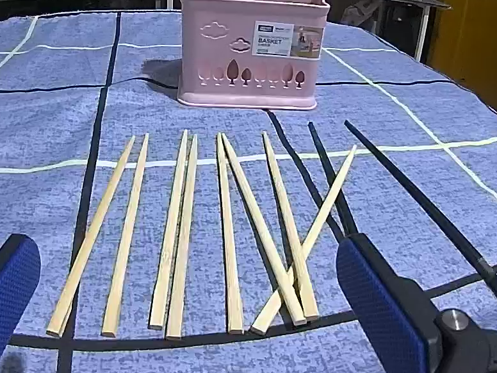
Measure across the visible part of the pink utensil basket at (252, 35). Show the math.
Real size ≈ 13.9 cm
Edges: (181, 32), (323, 38)
Size in pixels = sqrt((323 - 181)^2 + (38 - 32)^2) = 142 px
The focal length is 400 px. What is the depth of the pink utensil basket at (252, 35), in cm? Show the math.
Distance = focal length * real size / size in pixels = 400 * 13.9 / 142 = 39.2 cm
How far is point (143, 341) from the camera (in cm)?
16.7
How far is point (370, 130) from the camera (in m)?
0.359
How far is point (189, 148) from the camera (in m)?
0.324
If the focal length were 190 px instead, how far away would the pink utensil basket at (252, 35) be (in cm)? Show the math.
Distance = focal length * real size / size in pixels = 190 * 13.9 / 142 = 18.6 cm
